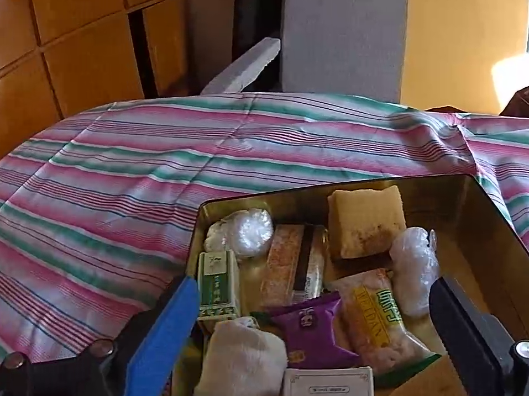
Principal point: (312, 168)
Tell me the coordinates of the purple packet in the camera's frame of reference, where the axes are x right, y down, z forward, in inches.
(0.0, 4.0, 8.7)
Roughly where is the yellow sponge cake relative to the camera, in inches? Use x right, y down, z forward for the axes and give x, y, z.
(1.8, 1.3, 11.7)
